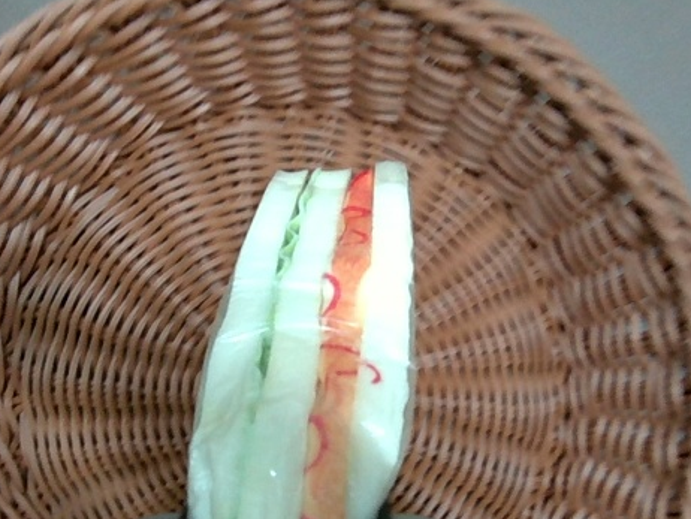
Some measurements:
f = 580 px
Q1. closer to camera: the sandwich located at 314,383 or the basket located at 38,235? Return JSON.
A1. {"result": "sandwich"}

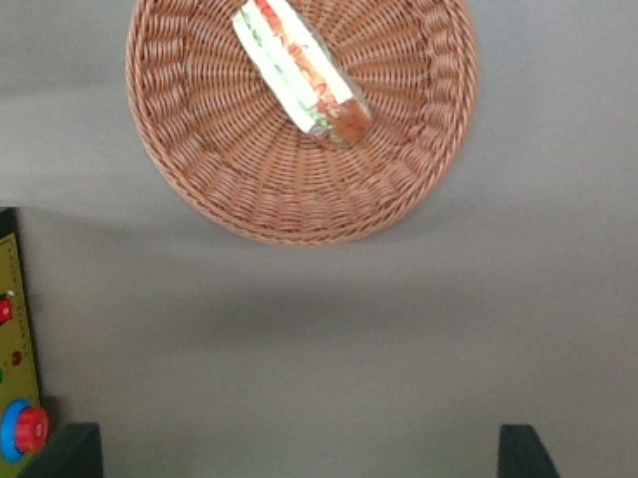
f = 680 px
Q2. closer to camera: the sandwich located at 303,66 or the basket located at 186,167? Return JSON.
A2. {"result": "sandwich"}

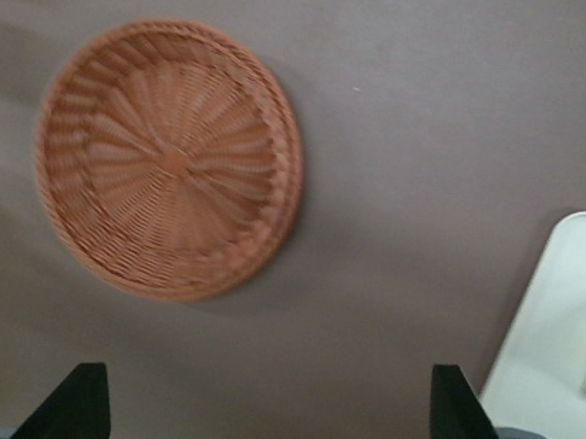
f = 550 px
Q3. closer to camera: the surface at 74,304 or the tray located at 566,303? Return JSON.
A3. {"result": "tray located at 566,303"}

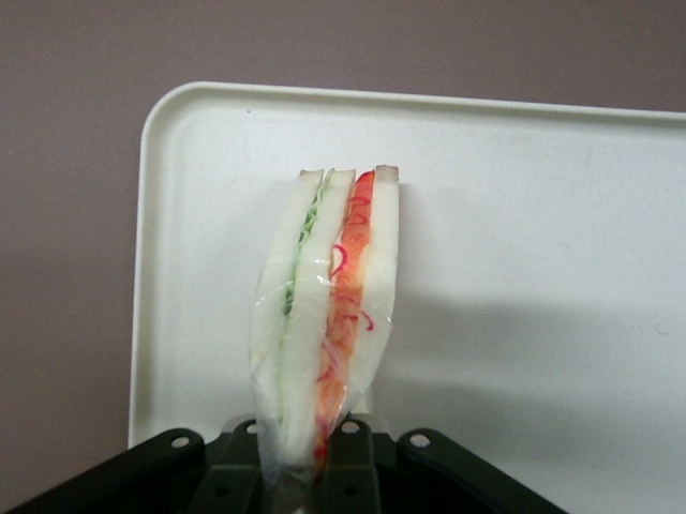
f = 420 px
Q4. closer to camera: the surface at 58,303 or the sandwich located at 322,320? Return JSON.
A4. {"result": "sandwich located at 322,320"}

